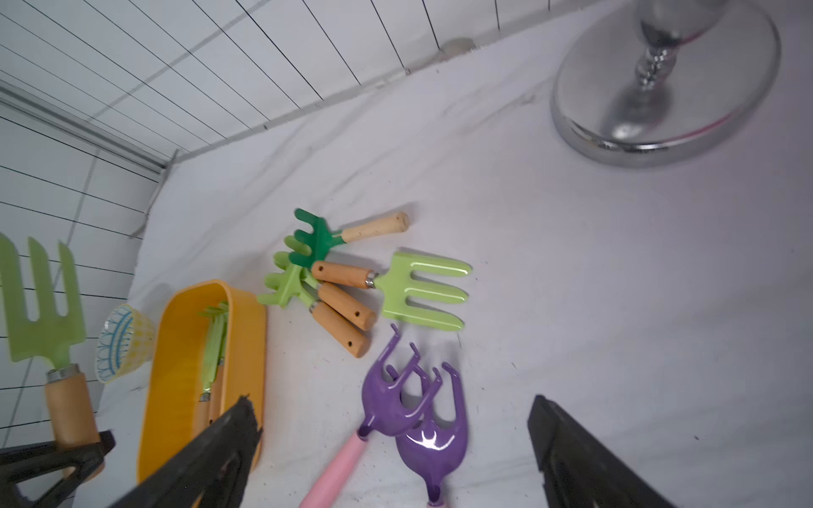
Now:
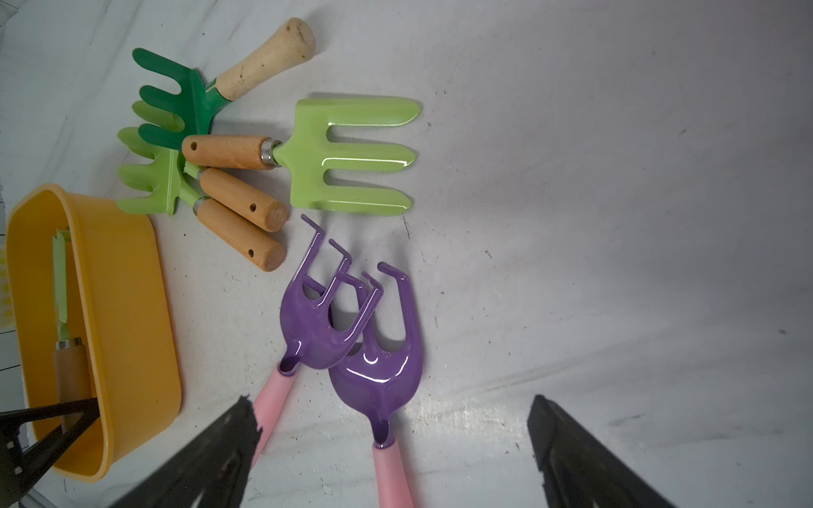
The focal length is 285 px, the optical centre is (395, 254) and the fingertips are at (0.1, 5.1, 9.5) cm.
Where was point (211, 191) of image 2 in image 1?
[326, 297]
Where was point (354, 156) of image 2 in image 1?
[427, 290]
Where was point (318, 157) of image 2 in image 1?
[402, 287]
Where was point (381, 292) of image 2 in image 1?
[441, 383]
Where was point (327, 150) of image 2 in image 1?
[410, 283]
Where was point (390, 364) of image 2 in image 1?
[443, 437]
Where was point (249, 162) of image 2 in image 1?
[356, 283]
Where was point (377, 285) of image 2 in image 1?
[439, 378]
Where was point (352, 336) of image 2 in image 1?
[417, 413]
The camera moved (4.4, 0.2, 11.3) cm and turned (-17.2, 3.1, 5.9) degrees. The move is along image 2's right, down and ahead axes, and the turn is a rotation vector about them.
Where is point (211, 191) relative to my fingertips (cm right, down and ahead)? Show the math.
Match in image 1: (326, 297)
Lens distortion: small
With the camera's turn undone = (326, 297) rotated by (17.2, -3.1, -5.9) degrees = (310, 219)
Parallax in x = 310 - 211 = 99 px
Pixels from centre = 310 - 395 = -85 px
Depth = (focal length · move right - pixels from centre · move ahead) / parallax = (285 · 4.4 - (-85) · 11.3) / 99 = (1254 - (-960.5)) / 99 = 2214.5 / 99 = 22.4 cm
Right of the camera ≈ -14.5 cm
Down from the camera ≈ -4.6 cm
From the fingertips = (right, down, depth) - fingertips = (-14.5, -4.6, 22.4) - (0.1, 5.1, 9.5) = (-14.6, -9.7, 12.9) cm
Is that point where the fingertips would close? no
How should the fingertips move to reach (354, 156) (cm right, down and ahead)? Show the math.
Match in image 1: (427, 290)
Lens distortion: small
With the camera's turn undone = (427, 290) rotated by (17.2, -3.1, -5.9) degrees = (411, 201)
Parallax in x = 411 - 354 = 57 px
Pixels from centre = 411 - 395 = 16 px
Depth = (focal length · move right - pixels from centre · move ahead) / parallax = (285 · 4.4 - 16 · 11.3) / 57 = (1254 - 180.8) / 57 = 1073.2 / 57 = 18.8 cm
Right of the camera ≈ -2.7 cm
Down from the camera ≈ -6.0 cm
From the fingertips = (right, down, depth) - fingertips = (-2.7, -6.0, 18.8) - (0.1, 5.1, 9.5) = (-2.8, -11.1, 9.3) cm
Is that point where the fingertips would close? no
